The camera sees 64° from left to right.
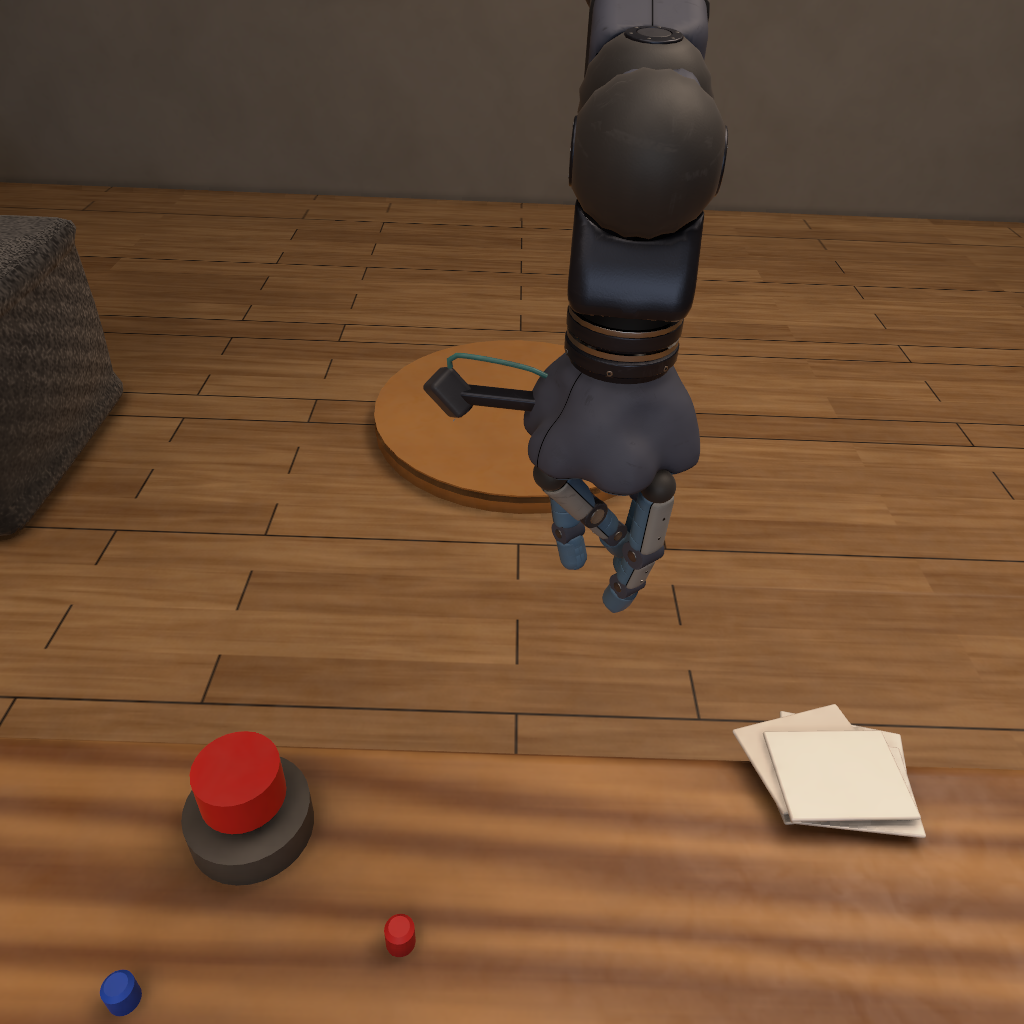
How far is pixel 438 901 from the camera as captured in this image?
1.901 ft

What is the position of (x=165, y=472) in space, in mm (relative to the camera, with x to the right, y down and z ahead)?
(-943, -107, 2249)

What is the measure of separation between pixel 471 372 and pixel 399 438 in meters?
0.427

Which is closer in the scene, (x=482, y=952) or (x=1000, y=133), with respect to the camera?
(x=482, y=952)

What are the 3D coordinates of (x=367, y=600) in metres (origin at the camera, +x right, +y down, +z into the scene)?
(-0.332, 0.203, 1.896)

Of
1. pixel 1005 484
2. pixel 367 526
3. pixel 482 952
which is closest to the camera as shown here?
pixel 482 952

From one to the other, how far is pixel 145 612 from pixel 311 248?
84.37 inches

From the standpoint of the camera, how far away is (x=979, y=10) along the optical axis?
3524 millimetres

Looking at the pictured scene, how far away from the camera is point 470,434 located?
233.7 cm

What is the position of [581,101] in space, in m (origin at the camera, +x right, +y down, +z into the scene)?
(0.036, -0.210, 0.423)

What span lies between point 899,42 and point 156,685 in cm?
390.7

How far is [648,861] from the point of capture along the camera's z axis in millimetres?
608

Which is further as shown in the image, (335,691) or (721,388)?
(721,388)

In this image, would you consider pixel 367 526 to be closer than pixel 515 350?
Yes

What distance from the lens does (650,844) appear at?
0.618m

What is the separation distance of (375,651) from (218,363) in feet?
4.600

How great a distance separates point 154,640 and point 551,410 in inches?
62.44

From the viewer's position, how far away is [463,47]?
3637 millimetres

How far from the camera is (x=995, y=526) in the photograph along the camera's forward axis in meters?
2.190

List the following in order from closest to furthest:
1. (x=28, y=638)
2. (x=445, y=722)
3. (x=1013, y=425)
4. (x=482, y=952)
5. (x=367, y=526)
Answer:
1. (x=482, y=952)
2. (x=445, y=722)
3. (x=28, y=638)
4. (x=367, y=526)
5. (x=1013, y=425)

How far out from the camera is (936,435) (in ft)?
8.300

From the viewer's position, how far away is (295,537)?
2058 mm

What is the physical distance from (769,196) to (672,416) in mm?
4056
